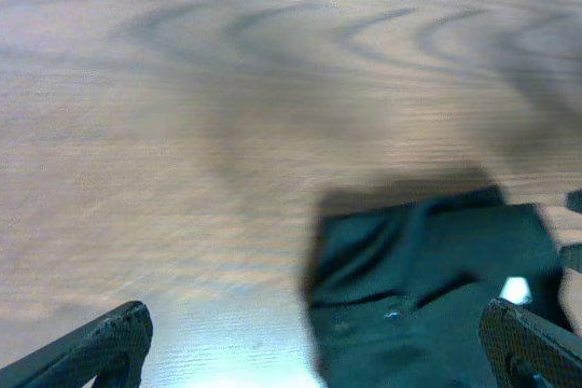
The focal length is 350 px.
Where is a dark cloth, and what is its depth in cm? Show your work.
Pixel: (418, 260)
Edges: (310, 320), (561, 273)
Apparent span = √((561 - 310)² + (320 - 273)²) = 255 px
Actual span ≈ 22.5 cm
Distance = focal length × actual span / apparent span = 350 × 22.5 / 255 = 30.9 cm
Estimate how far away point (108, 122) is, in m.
0.312
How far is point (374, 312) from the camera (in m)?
0.306
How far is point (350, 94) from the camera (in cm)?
35.8
